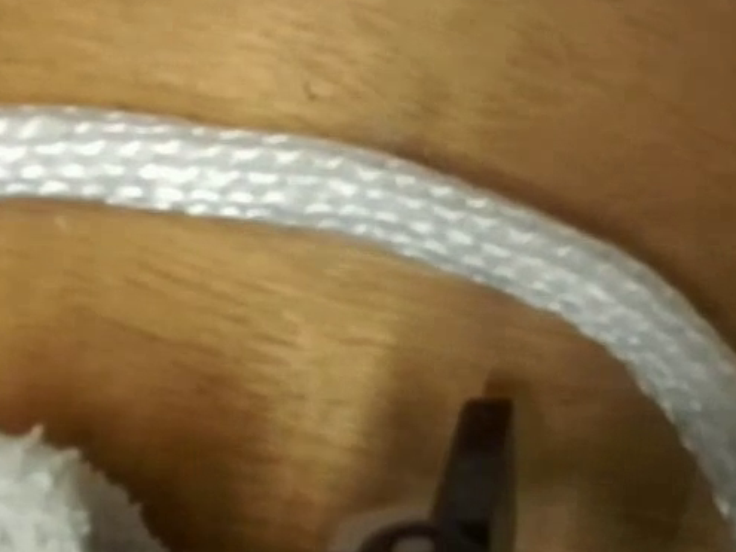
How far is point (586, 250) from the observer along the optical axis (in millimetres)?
157

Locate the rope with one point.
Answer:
[140,162]

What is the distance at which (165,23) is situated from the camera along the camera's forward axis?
17.0 centimetres

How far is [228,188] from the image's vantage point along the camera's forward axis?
0.17 metres

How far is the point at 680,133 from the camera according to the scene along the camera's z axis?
15.8 cm

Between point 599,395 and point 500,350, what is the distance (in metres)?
0.02

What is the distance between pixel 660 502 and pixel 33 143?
0.352 feet

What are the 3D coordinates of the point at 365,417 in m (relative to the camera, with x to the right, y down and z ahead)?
(0.000, 0.022, 0.173)

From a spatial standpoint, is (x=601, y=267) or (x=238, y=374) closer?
(x=601, y=267)

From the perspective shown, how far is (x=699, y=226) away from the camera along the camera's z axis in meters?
0.16

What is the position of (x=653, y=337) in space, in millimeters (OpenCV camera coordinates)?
(41, 9, 153)

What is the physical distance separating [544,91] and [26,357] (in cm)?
8.9

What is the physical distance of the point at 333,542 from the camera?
0.17 metres

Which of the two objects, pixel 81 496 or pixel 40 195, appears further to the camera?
pixel 40 195

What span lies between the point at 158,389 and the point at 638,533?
0.08m

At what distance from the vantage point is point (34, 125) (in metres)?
0.17

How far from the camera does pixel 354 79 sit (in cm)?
16.6
